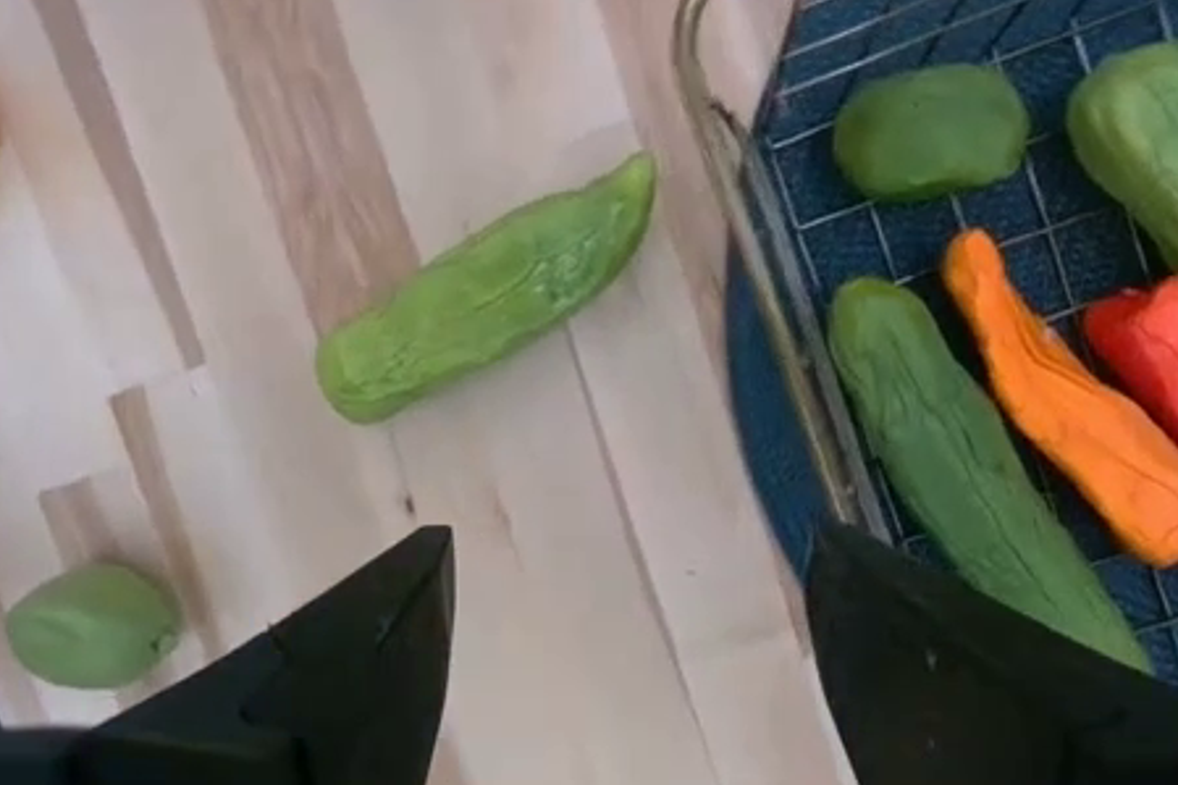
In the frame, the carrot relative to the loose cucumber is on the right.
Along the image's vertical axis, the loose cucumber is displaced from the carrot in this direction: up.
